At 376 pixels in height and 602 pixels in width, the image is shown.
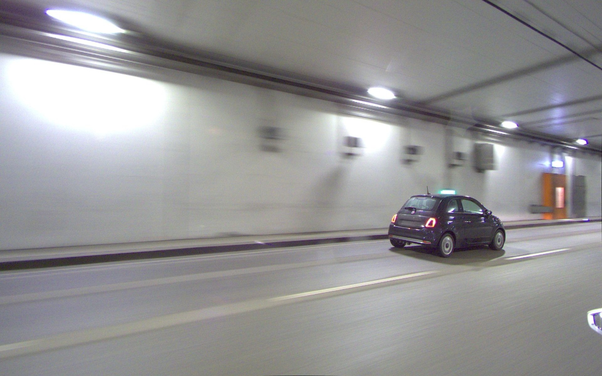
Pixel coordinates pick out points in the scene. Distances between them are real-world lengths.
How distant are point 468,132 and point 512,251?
877cm

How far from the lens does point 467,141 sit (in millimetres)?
14784

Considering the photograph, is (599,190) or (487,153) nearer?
(487,153)

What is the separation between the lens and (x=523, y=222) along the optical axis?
15.0 m

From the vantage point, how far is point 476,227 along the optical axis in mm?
8110

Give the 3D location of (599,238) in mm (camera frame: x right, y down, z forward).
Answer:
(9842, 1551, 10262)

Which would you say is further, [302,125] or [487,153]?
[487,153]

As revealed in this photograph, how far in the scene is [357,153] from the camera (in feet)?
37.1

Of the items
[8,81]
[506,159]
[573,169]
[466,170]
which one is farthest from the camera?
[573,169]

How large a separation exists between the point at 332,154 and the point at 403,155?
353 cm

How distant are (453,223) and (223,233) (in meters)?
5.90

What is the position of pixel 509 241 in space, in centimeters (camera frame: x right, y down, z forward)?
(616, 147, 921)

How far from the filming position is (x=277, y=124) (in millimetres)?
9092

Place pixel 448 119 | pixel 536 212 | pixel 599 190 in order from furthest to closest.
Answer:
pixel 599 190 > pixel 536 212 > pixel 448 119

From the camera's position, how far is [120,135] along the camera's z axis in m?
7.47

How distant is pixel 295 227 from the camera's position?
977 cm

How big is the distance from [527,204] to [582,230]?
5656 millimetres

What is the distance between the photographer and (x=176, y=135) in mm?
8092

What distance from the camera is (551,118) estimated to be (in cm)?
1540

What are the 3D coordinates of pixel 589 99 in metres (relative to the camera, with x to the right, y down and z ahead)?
(11.42, -3.46, 12.29)

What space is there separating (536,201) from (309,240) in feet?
55.0

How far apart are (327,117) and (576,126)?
51.6 ft

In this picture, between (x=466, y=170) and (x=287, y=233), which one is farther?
(x=466, y=170)
